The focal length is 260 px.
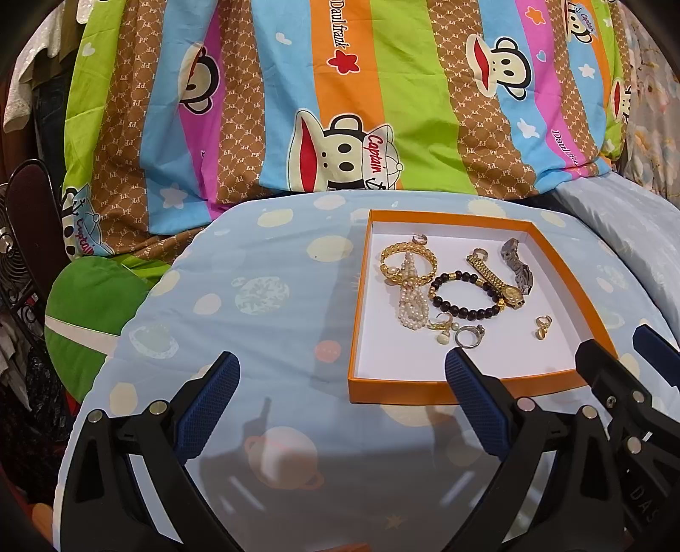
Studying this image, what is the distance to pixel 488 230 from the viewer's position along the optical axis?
0.27 metres

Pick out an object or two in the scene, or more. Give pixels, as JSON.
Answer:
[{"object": "gold bangle", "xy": [408, 263]}, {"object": "green cushion", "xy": [89, 306]}, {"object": "orange tray", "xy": [442, 390]}, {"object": "pearl strand", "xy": [411, 308]}]

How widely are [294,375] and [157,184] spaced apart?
0.50 m

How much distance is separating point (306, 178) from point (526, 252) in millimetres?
382

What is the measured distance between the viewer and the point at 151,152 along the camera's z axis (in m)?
0.36

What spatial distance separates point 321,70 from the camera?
0.40 meters

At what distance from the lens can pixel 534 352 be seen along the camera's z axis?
15.7 centimetres

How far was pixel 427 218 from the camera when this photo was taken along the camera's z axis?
28.0cm

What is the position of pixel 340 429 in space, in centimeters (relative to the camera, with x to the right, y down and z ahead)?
(0.0, 9.2, 13.8)

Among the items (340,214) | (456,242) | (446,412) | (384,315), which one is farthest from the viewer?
(340,214)

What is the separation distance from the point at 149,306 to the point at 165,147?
14.49 inches

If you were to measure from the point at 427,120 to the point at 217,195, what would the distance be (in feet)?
1.48

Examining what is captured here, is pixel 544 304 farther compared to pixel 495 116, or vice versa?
pixel 495 116

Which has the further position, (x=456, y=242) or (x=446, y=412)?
(x=456, y=242)

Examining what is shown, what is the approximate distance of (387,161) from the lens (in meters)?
0.46

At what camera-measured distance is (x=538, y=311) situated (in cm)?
18.8

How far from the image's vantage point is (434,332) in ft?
0.61

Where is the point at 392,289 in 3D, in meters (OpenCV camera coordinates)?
(0.046, 0.012, 0.227)
